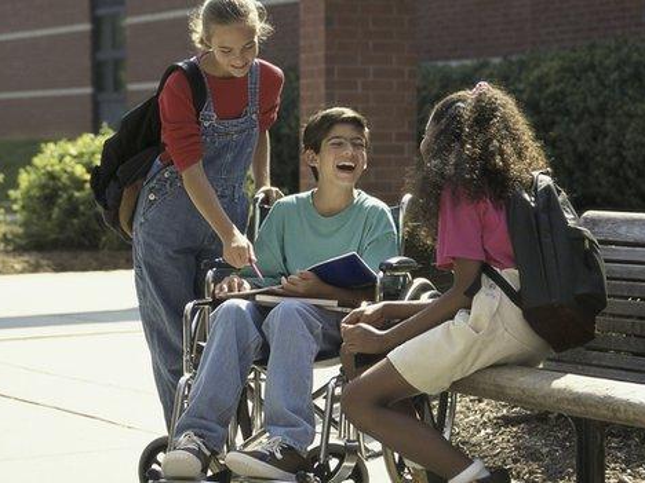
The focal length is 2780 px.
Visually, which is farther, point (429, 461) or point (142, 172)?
point (142, 172)

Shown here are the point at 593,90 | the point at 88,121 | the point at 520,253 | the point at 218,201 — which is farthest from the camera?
the point at 88,121

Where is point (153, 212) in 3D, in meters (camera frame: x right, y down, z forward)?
(-0.62, -0.11, 10.19)

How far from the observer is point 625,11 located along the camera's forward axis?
3103cm

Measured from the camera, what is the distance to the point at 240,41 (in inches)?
377

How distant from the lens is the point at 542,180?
27.6 ft

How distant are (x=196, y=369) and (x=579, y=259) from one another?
6.18 feet

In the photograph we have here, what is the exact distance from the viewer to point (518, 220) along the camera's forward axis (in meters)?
8.30

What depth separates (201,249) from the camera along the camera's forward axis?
10.4 metres

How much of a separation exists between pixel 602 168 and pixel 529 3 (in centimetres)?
673

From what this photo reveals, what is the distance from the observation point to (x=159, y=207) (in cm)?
1017

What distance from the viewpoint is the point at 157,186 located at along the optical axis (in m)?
10.1

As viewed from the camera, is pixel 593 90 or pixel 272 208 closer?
pixel 272 208

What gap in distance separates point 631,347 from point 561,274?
1.18m

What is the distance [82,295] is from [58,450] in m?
10.0

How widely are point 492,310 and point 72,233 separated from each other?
1953cm

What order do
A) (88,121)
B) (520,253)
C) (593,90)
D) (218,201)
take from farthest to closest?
(88,121), (593,90), (218,201), (520,253)

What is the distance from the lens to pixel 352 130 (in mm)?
9665

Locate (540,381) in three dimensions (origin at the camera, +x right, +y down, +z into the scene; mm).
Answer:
(649, 418, 8260)

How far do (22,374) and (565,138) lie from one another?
13.8 meters

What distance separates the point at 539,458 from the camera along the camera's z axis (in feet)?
34.9

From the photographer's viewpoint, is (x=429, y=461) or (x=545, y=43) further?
(x=545, y=43)

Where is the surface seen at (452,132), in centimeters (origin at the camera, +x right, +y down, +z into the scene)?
(40, -34, 859)
